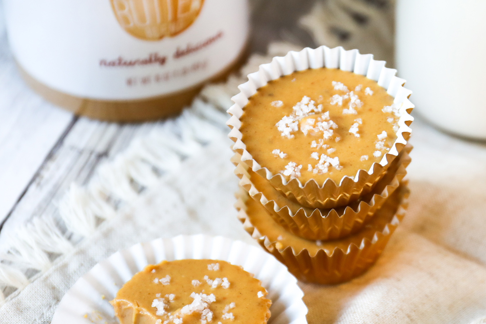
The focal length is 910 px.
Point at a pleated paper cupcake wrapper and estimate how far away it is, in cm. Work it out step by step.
Location: (316, 61)
Opposite edges: (303, 204), (343, 50)
Size in pixels = √((343 − 303)² + (204 − 50)²) = 159 px
Actual size ≈ 5.2 cm
Depth = focal length × actual size ÷ size in pixels = 910 × 5.2 ÷ 159 = 29.8 cm
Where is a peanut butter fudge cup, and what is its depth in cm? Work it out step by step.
Location: (321, 124)
Opposite edges: (229, 135), (409, 115)
Size in pixels = √((409 − 229)² + (135 − 115)²) = 181 px
Actual size ≈ 5.9 cm
Depth = focal length × actual size ÷ size in pixels = 910 × 5.9 ÷ 181 = 29.7 cm
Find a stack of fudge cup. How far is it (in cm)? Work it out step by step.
Location: (328, 205)
Opposite edges: (317, 281), (334, 48)
Size in pixels = √((334 − 317)² + (281 − 48)²) = 234 px
Actual size ≈ 7.9 cm
Depth = focal length × actual size ÷ size in pixels = 910 × 7.9 ÷ 234 = 30.7 cm
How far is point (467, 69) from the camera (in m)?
0.354
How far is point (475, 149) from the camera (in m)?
0.385
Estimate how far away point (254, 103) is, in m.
0.307
